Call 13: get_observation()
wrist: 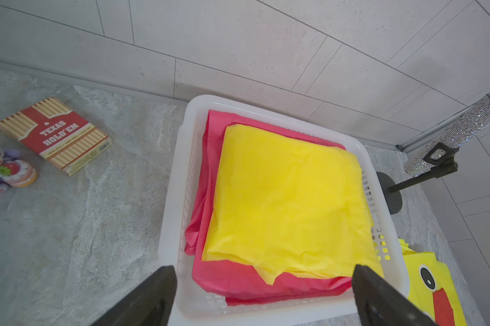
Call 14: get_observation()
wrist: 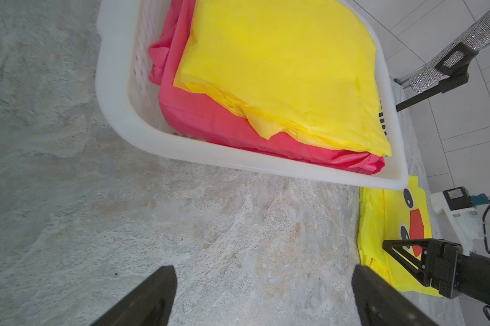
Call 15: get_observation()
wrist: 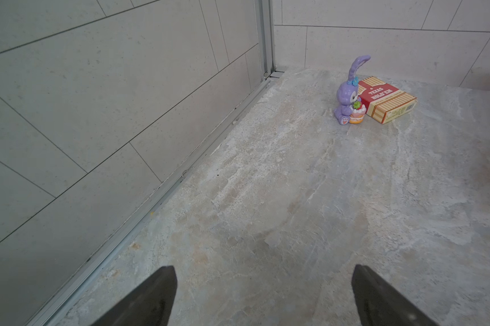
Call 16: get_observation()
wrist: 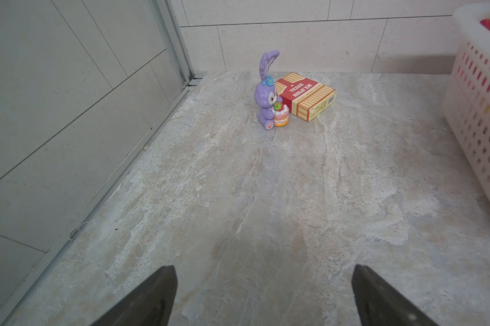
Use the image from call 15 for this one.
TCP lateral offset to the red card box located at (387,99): 7.5 inches right
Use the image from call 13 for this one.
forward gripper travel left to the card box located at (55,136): 6.8 inches
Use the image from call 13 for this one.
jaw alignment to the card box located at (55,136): 10.8 inches left and 0.2 inches up
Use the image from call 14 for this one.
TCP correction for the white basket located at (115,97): 3.3 inches left and 2.8 inches up
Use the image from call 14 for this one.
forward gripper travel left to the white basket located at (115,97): 1.8 inches
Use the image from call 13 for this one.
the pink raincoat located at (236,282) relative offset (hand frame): 1.3 inches left, 4.6 inches down and 2.6 inches forward
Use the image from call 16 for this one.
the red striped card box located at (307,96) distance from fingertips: 9.5 inches
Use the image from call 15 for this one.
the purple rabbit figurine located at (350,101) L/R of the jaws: right
